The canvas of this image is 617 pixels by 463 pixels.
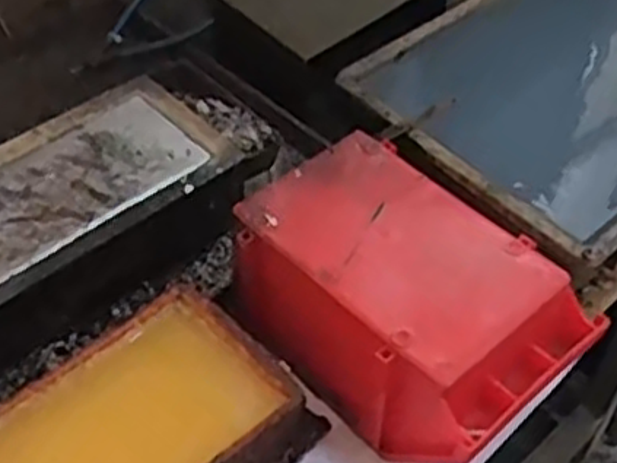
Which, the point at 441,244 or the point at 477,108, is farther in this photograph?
the point at 477,108

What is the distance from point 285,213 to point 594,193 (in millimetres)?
775

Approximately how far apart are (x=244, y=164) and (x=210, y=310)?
0.474 ft

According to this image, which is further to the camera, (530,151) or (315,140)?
(530,151)

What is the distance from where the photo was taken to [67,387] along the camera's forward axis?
633 millimetres

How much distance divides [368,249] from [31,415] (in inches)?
9.84

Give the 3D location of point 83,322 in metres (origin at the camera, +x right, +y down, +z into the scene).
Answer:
(-0.176, 0.070, 0.736)

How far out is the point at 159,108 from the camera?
31.09 inches

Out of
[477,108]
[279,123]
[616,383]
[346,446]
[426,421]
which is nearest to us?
[426,421]

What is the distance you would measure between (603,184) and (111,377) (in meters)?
0.873

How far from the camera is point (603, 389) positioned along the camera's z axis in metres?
1.457

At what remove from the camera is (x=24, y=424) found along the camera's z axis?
610 mm

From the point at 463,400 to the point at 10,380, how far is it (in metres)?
0.332

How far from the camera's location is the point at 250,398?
62.9 cm

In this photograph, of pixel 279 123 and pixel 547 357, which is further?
pixel 279 123

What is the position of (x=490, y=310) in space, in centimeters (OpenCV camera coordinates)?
(12.0, 5.2, 61.7)

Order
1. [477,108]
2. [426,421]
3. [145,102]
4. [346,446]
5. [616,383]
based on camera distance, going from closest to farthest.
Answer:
[426,421] < [346,446] < [145,102] < [477,108] < [616,383]

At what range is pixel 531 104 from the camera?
128.4 cm

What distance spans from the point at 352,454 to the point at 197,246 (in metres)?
0.221

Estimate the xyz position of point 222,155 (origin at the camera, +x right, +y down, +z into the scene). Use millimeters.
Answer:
(-69, -61, 754)

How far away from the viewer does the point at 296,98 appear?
0.924 meters

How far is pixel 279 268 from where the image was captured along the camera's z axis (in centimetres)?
66.0

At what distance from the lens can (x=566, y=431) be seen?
1414mm
